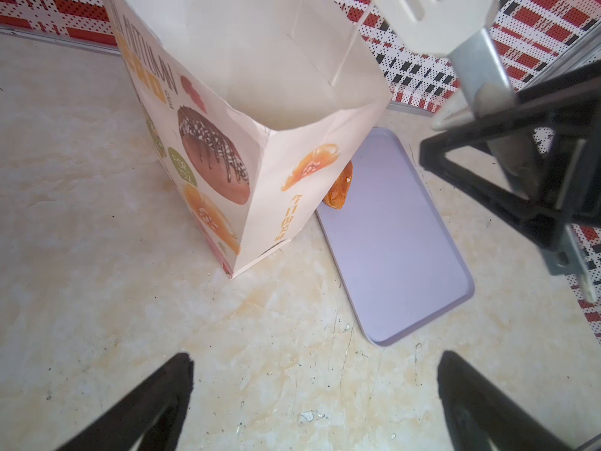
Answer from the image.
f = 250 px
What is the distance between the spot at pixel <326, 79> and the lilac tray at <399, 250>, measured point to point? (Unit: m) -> 0.322
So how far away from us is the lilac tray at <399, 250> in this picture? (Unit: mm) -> 459
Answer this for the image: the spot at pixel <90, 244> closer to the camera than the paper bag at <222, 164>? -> No
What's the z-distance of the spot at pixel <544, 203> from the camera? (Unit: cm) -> 11.6
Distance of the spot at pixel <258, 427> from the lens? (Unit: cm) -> 30.5
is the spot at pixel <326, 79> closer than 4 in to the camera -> No
